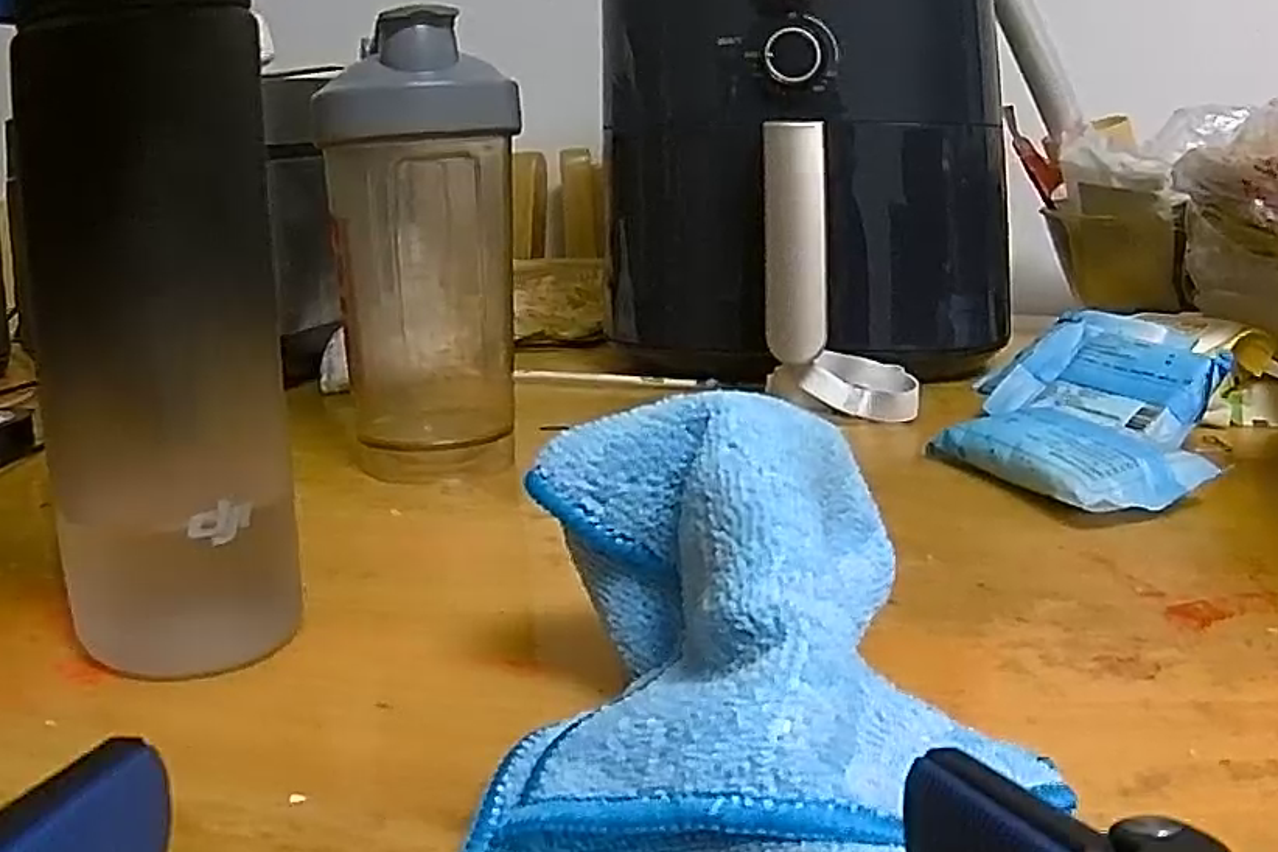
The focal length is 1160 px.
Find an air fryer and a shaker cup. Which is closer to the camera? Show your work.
Air fryer: at (804, 143), depth ≈ 58.5 cm
Shaker cup: at (417, 251), depth ≈ 48.7 cm
Compare the depths: 48.7 < 58.5
Closer: shaker cup
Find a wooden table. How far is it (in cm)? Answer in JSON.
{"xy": [1169, 672], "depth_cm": 28.5}
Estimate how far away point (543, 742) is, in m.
0.24
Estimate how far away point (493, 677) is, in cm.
31.5
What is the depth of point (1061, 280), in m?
0.94
